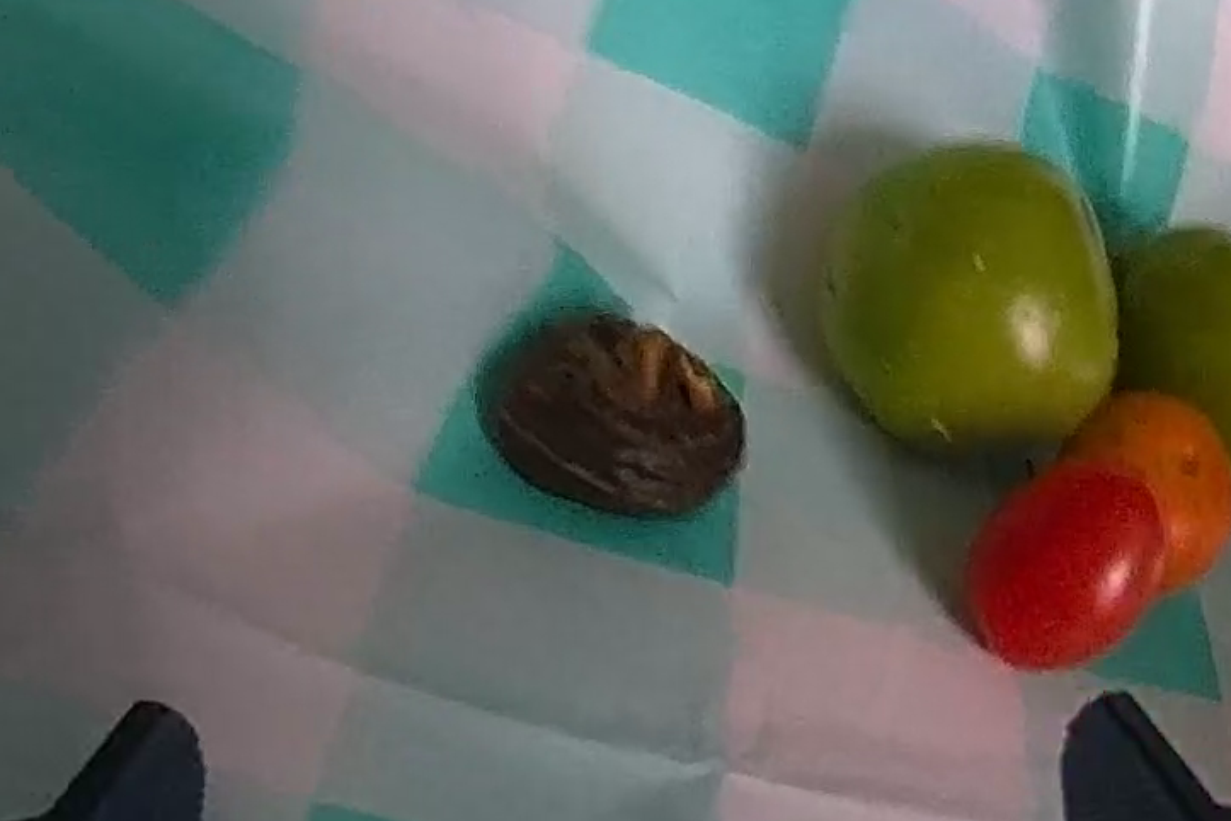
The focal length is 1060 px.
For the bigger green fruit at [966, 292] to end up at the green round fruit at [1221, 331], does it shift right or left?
right

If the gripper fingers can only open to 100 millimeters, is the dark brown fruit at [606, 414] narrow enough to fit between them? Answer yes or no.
yes

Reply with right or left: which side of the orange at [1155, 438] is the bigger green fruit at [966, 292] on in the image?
left

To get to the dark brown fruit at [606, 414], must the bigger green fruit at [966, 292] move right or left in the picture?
left

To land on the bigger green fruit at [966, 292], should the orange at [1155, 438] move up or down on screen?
up

